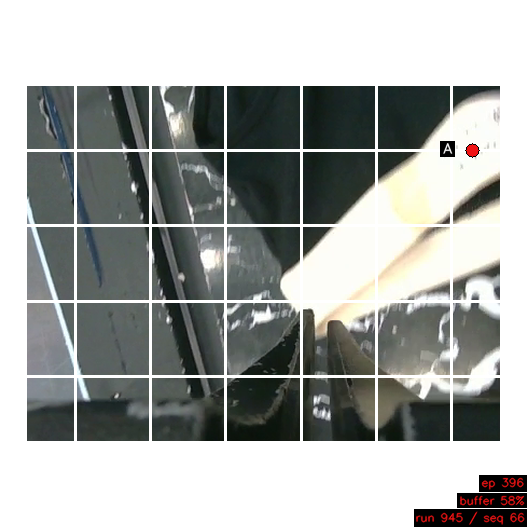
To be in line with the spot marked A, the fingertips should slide 71 millimeters right.
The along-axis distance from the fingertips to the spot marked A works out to 85 millimeters.
